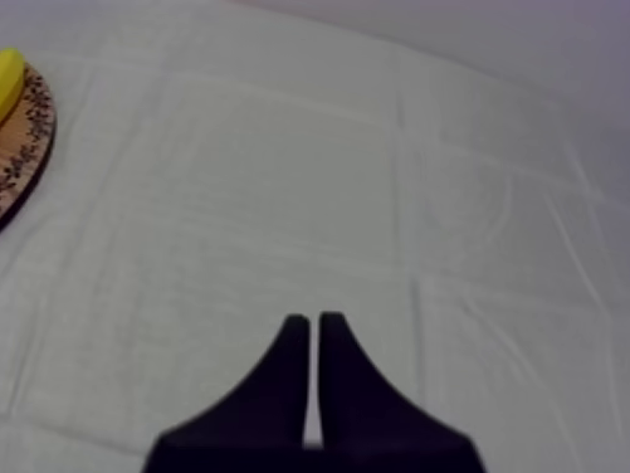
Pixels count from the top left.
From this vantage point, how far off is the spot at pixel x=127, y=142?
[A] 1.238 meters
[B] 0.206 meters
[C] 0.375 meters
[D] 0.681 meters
C
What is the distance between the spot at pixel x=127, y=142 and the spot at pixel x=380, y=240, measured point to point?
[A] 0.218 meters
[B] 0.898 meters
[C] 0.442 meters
A
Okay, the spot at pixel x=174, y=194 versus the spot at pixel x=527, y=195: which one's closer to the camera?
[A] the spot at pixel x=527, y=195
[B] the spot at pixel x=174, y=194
B
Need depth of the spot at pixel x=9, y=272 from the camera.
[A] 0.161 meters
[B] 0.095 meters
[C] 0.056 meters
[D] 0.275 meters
D
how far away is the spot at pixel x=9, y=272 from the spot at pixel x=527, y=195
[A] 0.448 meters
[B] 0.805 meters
A
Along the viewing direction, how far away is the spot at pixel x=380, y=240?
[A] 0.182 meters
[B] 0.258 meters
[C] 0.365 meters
C
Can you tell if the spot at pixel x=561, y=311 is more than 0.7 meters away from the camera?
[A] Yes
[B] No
B
